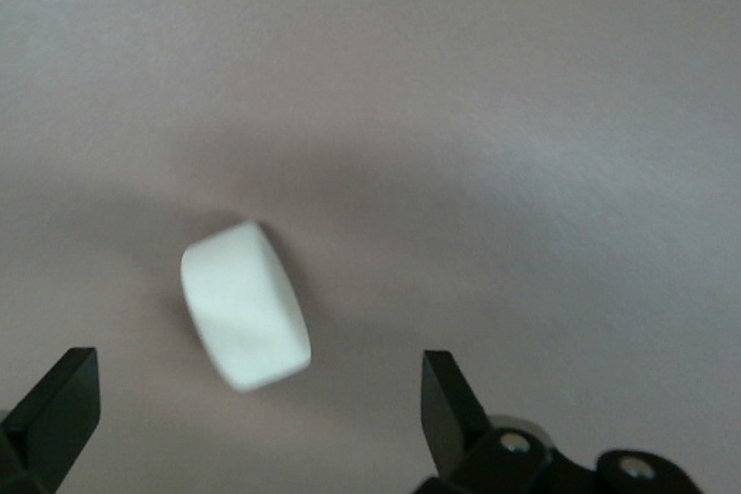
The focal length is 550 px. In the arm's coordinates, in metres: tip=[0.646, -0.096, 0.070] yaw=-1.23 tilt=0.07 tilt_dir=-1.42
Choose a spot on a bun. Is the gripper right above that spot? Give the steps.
Bun: pixel (246, 304)
Going straight down, the gripper lands at: (259, 327)
Gap right in the image: about -0.004 m
Gap up in the image: about 0.009 m
Image right, in the arm's axes = (cos(yaw), sin(yaw)) = (cos(-1.23), sin(-1.23)) = (0.334, -0.942)
Image up, in the arm's axes = (-sin(yaw), cos(yaw)) = (0.942, 0.334)
Move = gap right * image right + gap up * image up = -0.004 * (0.334, -0.942) + 0.009 * (0.942, 0.334) = (0.007, 0.007) m
Goal = tip + move = (0.646, -0.096) + (0.007, 0.007) = (0.653, -0.089) m
Length of the move = sqrt(0.007^2 + 0.007^2) = 0.010 m
Lined up (within 0.02 m)? 0.010 < 0.02, so yes
